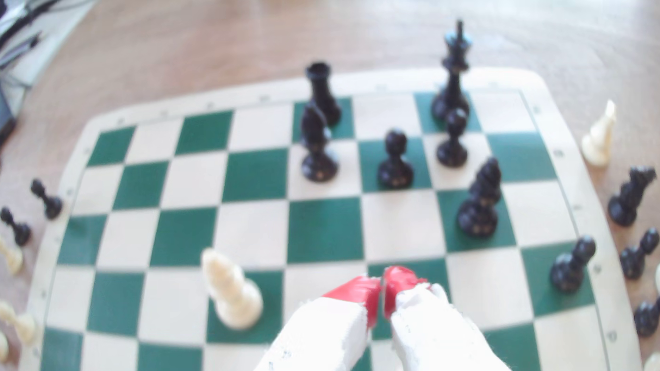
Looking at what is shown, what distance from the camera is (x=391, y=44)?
0.297 m

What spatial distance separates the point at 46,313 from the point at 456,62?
0.903 feet

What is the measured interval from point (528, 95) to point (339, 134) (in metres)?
0.129

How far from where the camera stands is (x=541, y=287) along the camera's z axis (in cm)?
17.7

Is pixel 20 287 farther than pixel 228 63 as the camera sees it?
No

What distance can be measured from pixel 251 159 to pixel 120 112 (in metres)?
0.129

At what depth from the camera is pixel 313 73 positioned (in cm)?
23.3

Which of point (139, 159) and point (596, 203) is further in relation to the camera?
point (139, 159)

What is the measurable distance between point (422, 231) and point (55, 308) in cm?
20.8

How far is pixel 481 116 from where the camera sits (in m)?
0.246

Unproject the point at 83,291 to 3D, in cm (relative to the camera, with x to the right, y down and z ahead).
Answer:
(-13.7, 5.8, 19.5)

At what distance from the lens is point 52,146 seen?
0.279 meters

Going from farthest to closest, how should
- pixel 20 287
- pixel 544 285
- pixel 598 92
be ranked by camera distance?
1. pixel 598 92
2. pixel 20 287
3. pixel 544 285

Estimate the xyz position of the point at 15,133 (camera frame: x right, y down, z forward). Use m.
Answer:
(-0.309, -0.053, 0.304)

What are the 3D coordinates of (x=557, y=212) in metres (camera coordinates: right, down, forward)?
(0.119, 0.014, 0.201)

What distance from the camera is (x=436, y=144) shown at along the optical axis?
235 mm

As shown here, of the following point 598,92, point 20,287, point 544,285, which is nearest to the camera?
point 544,285

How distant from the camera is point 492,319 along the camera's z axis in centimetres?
17.2

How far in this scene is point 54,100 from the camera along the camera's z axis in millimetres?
323

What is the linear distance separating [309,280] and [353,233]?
3.2 centimetres

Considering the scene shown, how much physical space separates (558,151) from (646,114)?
11.5 centimetres

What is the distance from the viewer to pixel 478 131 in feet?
0.784

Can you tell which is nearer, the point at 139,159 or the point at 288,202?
the point at 288,202
